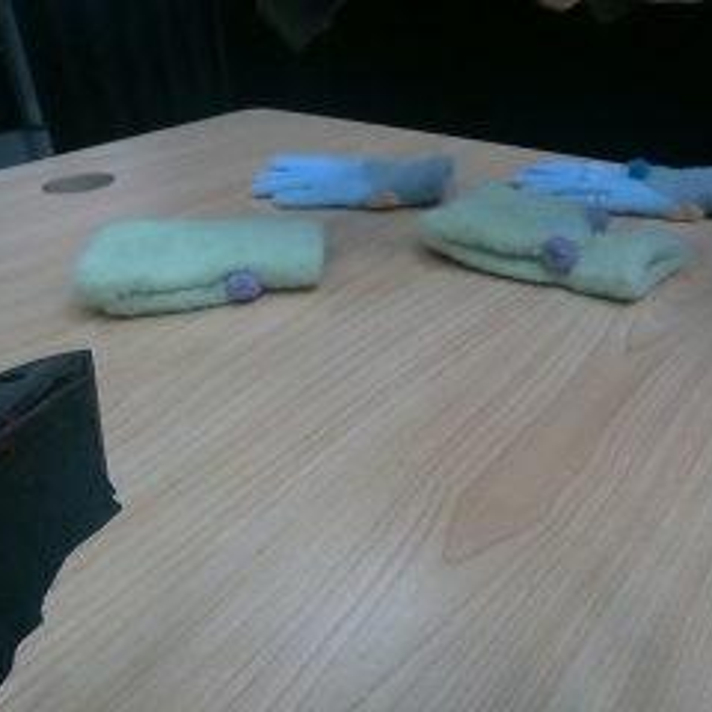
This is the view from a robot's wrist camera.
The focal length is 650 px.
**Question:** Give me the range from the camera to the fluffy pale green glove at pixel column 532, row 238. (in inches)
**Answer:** Somewhere near 11.5 in.

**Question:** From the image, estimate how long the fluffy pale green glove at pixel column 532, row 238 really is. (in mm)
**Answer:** Estimated 115 mm.

